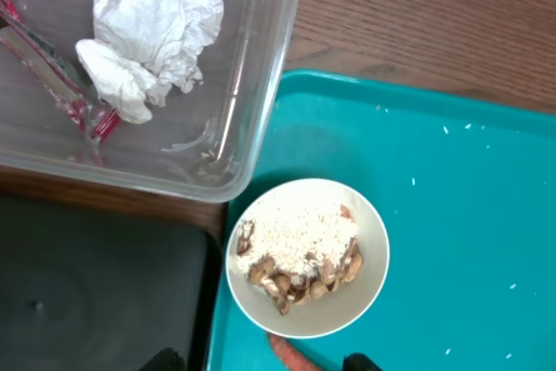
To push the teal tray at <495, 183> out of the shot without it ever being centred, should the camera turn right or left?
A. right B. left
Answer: B.
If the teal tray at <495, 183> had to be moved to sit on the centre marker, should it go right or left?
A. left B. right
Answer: A.
